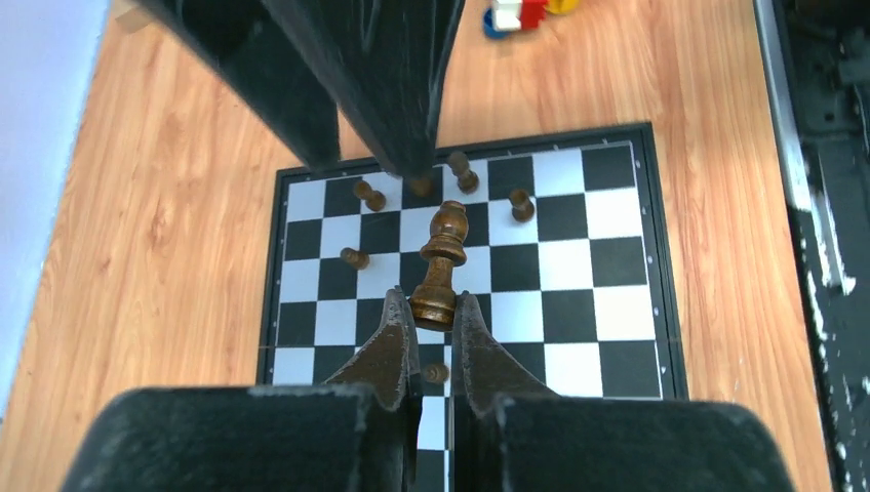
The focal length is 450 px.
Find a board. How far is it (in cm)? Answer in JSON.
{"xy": [566, 272], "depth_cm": 31.3}
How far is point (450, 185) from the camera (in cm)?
35.4
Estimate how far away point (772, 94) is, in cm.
32.6
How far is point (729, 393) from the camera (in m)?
0.287
